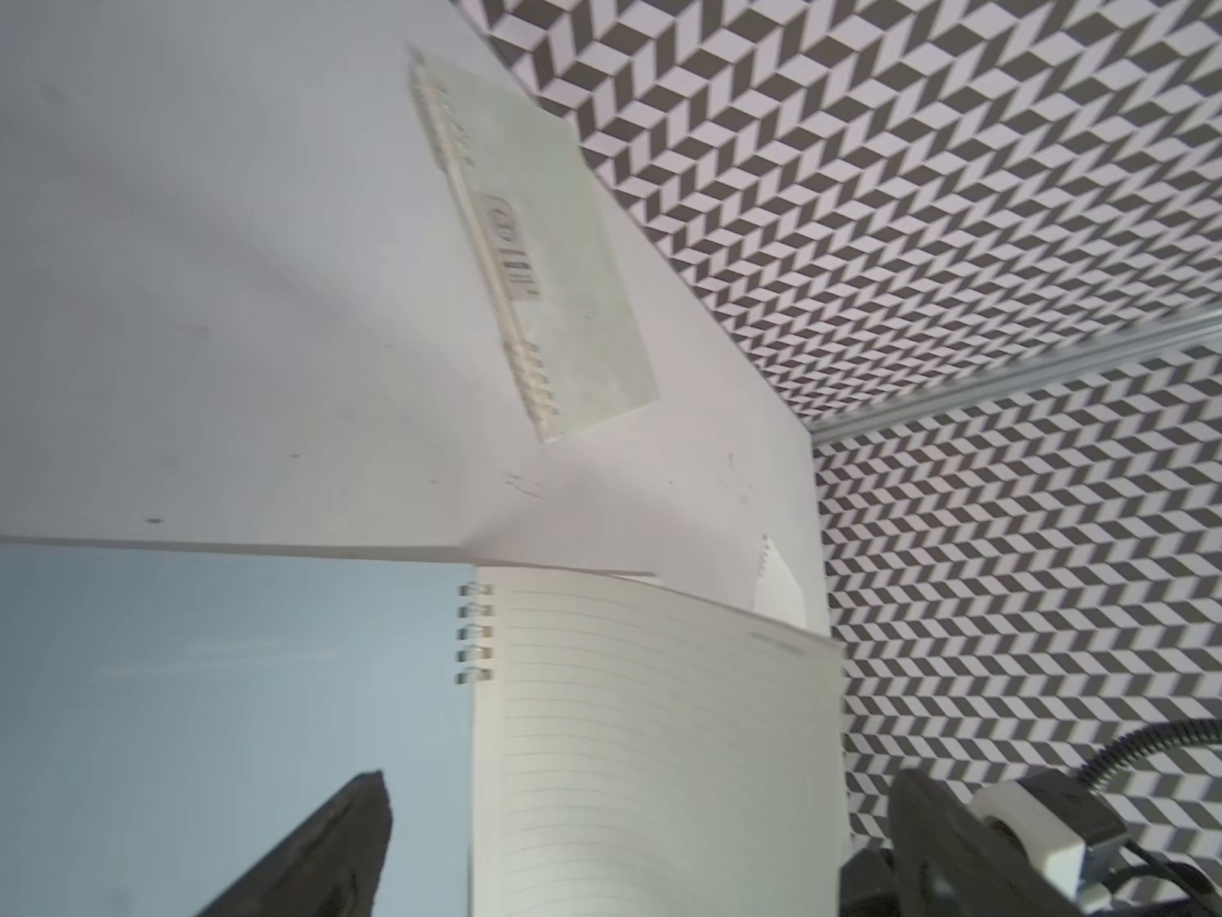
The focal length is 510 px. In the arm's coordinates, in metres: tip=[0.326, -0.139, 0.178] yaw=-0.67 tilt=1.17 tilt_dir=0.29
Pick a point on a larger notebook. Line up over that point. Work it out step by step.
Larger notebook: pixel (102, 717)
Where the gripper would land: (244, 742)
Gap right in the picture: about -0.040 m
Gap up in the picture: about 0.009 m
Picture right, in the arm's axes = (cos(yaw), sin(yaw)) = (cos(-0.67), sin(-0.67)) = (0.784, -0.621)
Picture up, in the arm's axes = (-sin(yaw), cos(yaw)) = (0.621, 0.784)
Move = gap right * picture right + gap up * picture up = -0.040 * (0.784, -0.621) + 0.009 * (0.621, 0.784) = (-0.026, 0.032) m
New position = tip + move = (0.326, -0.139) + (-0.026, 0.032) = (0.300, -0.107) m
Distance to move = sqrt((-0.026)^2 + 0.032^2) = 0.041 m
Already lined up (within 0.02 m)? 0.041 >= 0.02, so no
